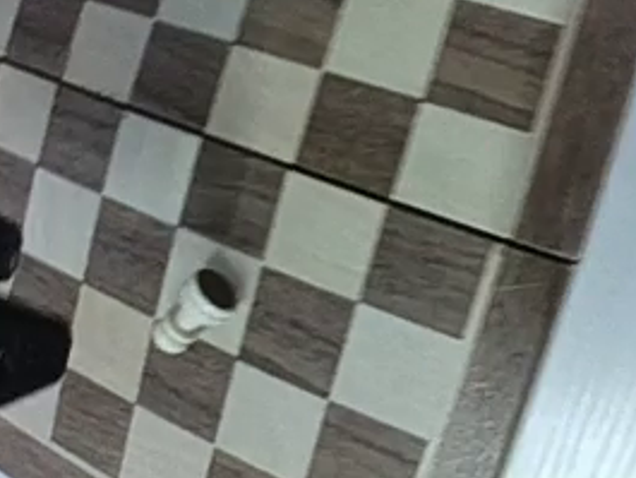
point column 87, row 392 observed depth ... 10.5 inches
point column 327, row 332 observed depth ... 9.1 inches
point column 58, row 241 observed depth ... 10.6 inches
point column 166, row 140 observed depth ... 9.8 inches
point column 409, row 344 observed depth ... 8.7 inches
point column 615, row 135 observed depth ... 7.7 inches
